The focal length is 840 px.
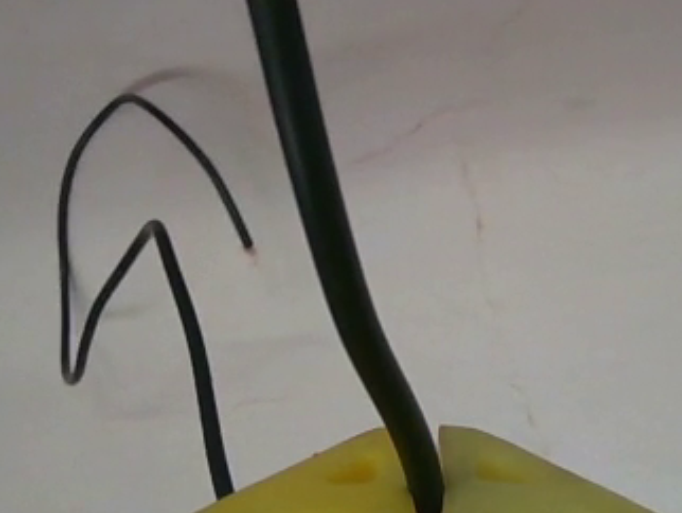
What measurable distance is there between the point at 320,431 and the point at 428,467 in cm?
19.9

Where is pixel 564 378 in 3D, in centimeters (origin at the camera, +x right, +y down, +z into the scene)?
(6.3, 3.4, 23.2)

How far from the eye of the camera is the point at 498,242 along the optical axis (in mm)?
237

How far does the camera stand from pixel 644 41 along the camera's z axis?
0.697 feet

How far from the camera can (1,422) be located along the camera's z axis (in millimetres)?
336

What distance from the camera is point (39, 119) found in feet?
1.033

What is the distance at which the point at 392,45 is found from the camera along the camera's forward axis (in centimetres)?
24.6

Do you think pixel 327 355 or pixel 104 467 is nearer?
pixel 327 355

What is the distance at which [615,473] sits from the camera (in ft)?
0.748

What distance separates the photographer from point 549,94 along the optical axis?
226 mm

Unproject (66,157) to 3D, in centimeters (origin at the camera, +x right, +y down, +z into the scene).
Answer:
(-9.9, -3.6, 31.0)

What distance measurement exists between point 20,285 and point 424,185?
16.8 cm

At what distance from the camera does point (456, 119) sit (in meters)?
0.239

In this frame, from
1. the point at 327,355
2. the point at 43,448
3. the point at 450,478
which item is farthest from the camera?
the point at 43,448

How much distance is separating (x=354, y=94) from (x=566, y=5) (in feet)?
0.228

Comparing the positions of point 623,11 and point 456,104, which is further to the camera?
point 456,104

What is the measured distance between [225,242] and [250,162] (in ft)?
0.093

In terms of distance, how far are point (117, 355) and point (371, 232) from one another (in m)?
0.110

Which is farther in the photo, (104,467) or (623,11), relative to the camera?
(104,467)

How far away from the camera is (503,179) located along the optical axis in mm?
235

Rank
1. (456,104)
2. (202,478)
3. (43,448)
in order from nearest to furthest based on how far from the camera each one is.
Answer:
(456,104) < (202,478) < (43,448)

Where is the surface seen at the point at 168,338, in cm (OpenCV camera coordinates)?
(-5.8, 2.7, 29.5)

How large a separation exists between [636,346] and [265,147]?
129mm
